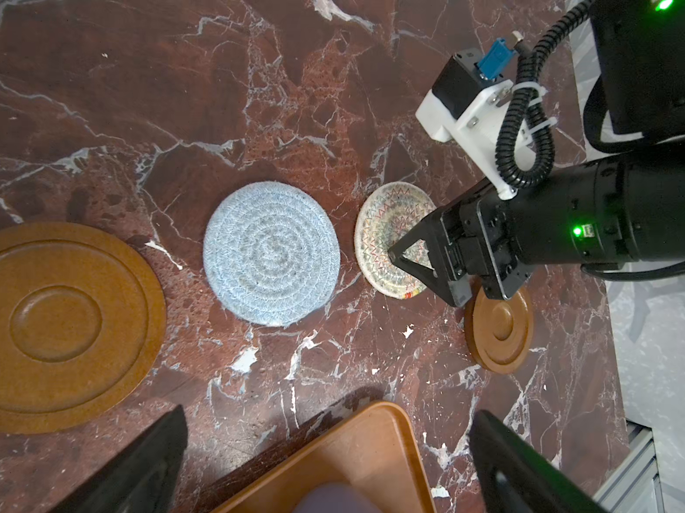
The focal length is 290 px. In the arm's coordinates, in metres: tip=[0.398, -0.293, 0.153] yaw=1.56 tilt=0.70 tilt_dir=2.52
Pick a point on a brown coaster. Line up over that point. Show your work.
Brown coaster: at (39, 322)
Spot straight below the gripper: (241, 351)
Gap right in the image ≈ -0.113 m
Gap up in the image ≈ 0.027 m
Image right, in the arm's axes = (cos(yaw), sin(yaw)) = (cos(1.56), sin(1.56)) = (0.011, 1.000)
Image up, in the arm's axes = (-sin(yaw), cos(yaw)) = (-1.000, 0.011)
Move = gap right × image right + gap up × image up = -0.113 × (0.011, 1.000) + 0.027 × (-1.000, 0.011) = (-0.028, -0.113) m
New position = tip + move = (0.398, -0.293) + (-0.028, -0.113) = (0.370, -0.406) m
Length of the move = √((-0.028)² + (-0.113)²) = 0.116 m
Lined up already (within 0.02 m)? 0.116 ≥ 0.02, so no
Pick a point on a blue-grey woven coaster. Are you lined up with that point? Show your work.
Blue-grey woven coaster: at (272, 249)
Spot straight below the gripper: (241, 351)
Gap right in the image ≈ 0.019 m
Gap up in the image ≈ 0.072 m
Image right, in the arm's axes = (cos(yaw), sin(yaw)) = (cos(1.56), sin(1.56)) = (0.011, 1.000)
Image up, in the arm's axes = (-sin(yaw), cos(yaw)) = (-1.000, 0.011)
Move = gap right × image right + gap up × image up = 0.019 × (0.011, 1.000) + 0.072 × (-1.000, 0.011) = (-0.072, 0.020) m
New position = tip + move = (0.398, -0.293) + (-0.072, 0.020) = (0.326, -0.273) m
Length of the move = √((-0.072)² + 0.020²) = 0.075 m
Lined up (within 0.02 m)? 0.075 ≥ 0.02, so no
